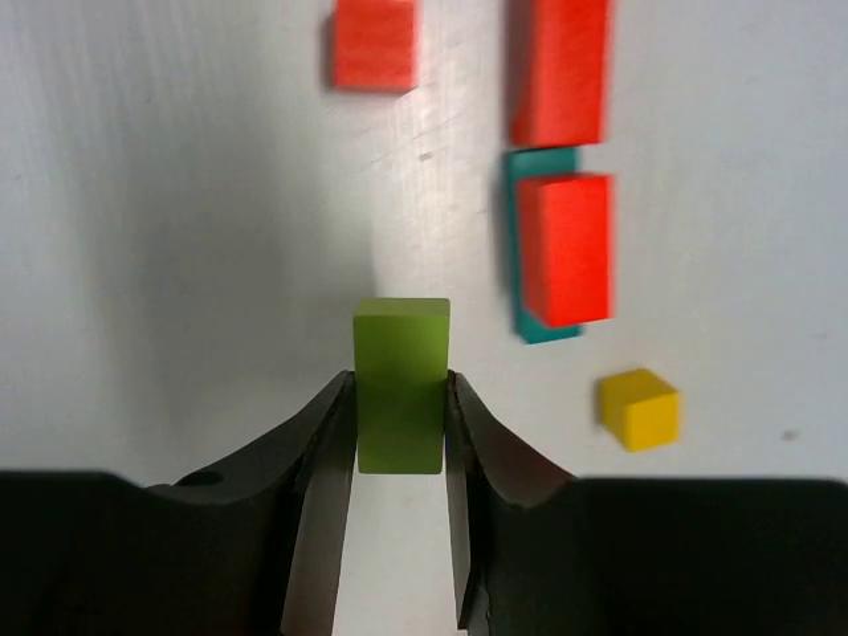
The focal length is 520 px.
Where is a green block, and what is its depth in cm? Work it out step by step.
Pixel: (402, 334)
Opposite edges: (357, 386), (444, 386)
Size in pixels = 444 − 357 = 87 px
Real size ≈ 2.3 cm
Depth = focal length × real size / size in pixels = 520 × 2.3 / 87 = 13.7 cm
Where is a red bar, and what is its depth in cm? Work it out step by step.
Pixel: (566, 211)
Opposite edges: (565, 178), (565, 326)
Size in pixels = 326 − 178 = 148 px
Real size ≈ 5.1 cm
Depth = focal length × real size / size in pixels = 520 × 5.1 / 148 = 17.9 cm
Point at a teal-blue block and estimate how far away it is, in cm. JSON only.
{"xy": [522, 164], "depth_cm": 18.7}
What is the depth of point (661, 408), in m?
0.220
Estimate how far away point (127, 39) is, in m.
0.165
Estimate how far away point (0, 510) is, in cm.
3.3
